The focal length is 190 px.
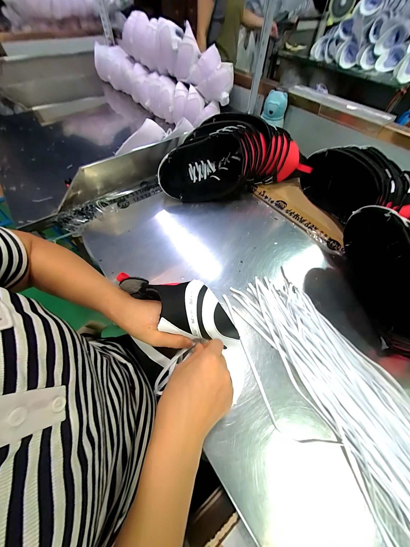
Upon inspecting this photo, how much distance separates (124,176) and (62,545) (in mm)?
702

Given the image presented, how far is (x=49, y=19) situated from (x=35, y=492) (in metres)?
1.95

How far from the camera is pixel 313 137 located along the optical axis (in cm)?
65.3

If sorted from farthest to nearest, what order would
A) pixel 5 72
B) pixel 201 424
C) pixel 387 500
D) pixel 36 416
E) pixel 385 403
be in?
pixel 5 72 → pixel 385 403 → pixel 387 500 → pixel 201 424 → pixel 36 416

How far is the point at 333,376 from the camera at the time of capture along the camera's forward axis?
32.1 cm

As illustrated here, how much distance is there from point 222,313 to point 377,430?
288 millimetres

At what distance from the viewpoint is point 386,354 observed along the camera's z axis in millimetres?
363

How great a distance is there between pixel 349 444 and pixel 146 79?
4.403 ft

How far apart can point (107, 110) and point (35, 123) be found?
0.46 meters

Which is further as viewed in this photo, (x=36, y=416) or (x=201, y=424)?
(x=201, y=424)

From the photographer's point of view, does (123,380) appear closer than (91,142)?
Yes

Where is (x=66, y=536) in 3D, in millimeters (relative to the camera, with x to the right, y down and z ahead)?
(-93, 177, 130)

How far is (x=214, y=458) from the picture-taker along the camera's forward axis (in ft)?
0.91

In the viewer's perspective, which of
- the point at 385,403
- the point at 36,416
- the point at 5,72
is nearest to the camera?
the point at 36,416

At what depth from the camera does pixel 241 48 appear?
74.25 inches

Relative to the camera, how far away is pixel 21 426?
5.54 inches

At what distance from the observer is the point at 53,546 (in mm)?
121

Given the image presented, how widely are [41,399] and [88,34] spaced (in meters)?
2.02

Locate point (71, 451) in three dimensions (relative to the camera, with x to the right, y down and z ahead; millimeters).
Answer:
(-110, 146, 158)

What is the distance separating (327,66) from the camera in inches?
64.60

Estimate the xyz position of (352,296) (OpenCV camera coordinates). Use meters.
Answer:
(0.324, 0.051, 0.423)

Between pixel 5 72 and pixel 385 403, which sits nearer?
pixel 385 403

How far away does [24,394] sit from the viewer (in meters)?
0.15
